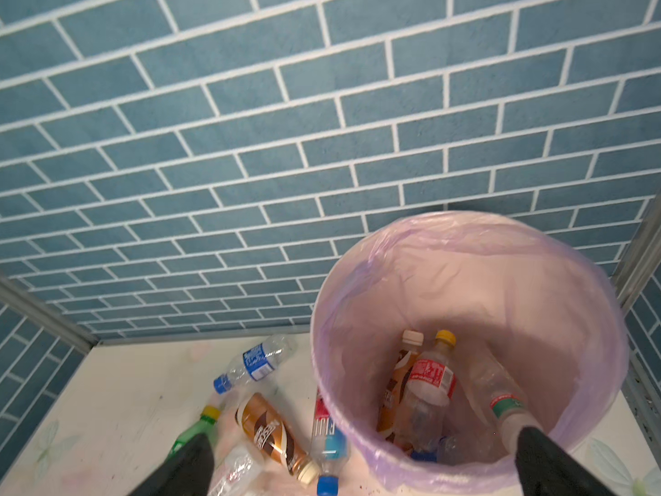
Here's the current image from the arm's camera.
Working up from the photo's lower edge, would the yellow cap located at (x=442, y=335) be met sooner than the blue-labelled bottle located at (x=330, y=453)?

no

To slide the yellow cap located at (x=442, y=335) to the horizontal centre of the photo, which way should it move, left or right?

left

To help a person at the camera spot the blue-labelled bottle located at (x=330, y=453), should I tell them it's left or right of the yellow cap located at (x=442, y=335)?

left

